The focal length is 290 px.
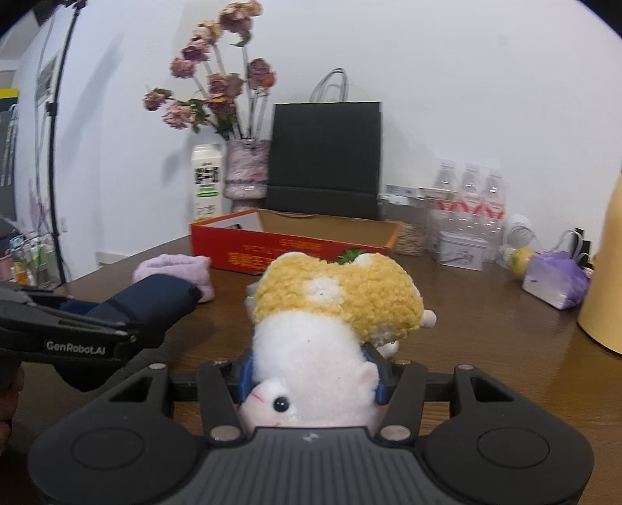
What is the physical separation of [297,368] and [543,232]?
772mm

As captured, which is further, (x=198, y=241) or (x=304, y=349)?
(x=198, y=241)

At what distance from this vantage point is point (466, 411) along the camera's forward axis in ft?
0.196

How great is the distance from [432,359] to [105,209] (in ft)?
4.267

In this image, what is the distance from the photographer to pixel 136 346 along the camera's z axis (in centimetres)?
15.0

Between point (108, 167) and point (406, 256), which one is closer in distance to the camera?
point (406, 256)

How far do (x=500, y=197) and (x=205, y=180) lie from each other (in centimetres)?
69.4

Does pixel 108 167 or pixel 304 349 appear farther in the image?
pixel 108 167

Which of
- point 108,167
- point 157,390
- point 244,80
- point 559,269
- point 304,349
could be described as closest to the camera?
point 157,390

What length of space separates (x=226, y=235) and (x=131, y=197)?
2.572 ft

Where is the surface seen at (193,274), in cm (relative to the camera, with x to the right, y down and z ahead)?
(-13.9, -0.7, 32.0)

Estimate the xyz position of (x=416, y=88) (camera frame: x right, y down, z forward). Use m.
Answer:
(0.253, -0.466, 0.555)

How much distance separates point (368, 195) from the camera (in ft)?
1.879

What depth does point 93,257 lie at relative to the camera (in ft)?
3.668

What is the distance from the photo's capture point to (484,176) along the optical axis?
572 millimetres

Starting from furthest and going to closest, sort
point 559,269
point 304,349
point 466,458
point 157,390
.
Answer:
point 559,269 → point 304,349 → point 157,390 → point 466,458

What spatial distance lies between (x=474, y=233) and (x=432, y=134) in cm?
25.7

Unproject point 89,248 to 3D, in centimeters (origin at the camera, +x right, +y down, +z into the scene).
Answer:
(-110.2, -16.0, 111.1)

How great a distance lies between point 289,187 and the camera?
0.623 metres

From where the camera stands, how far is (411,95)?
0.566 meters

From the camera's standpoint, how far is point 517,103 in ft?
1.564

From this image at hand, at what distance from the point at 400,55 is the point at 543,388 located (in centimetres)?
74.3

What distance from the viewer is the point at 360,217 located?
23.29 inches
